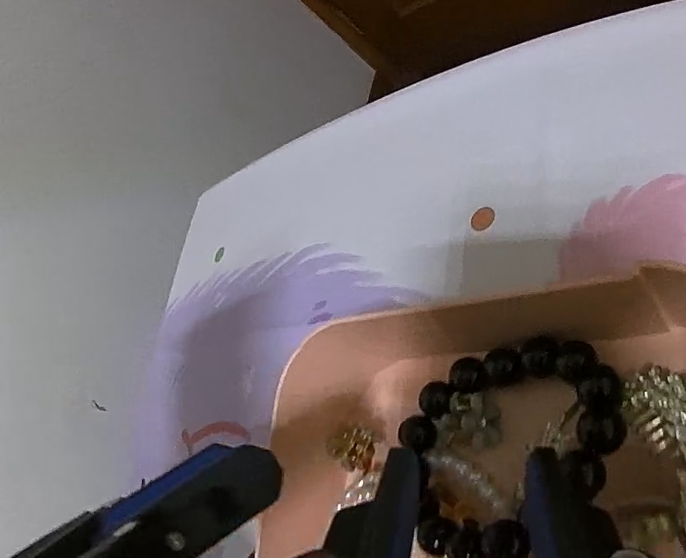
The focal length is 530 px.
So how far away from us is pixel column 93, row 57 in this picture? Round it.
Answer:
approximately 0.88 m
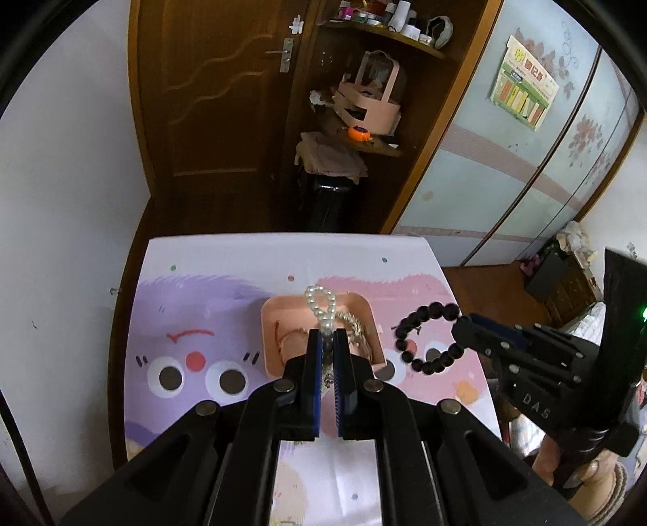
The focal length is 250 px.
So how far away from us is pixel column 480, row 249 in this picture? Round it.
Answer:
approximately 1.42 m
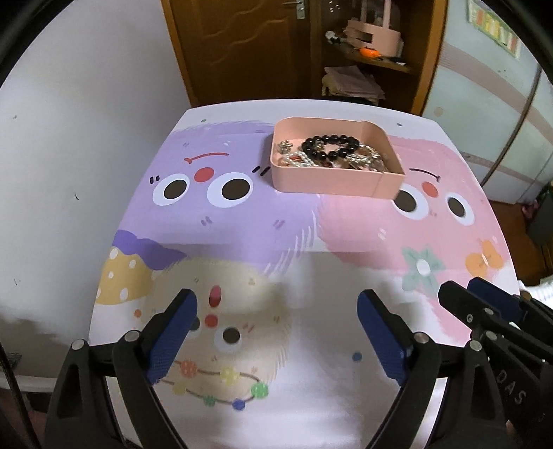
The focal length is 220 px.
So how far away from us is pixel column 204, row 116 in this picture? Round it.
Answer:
approximately 0.43 m
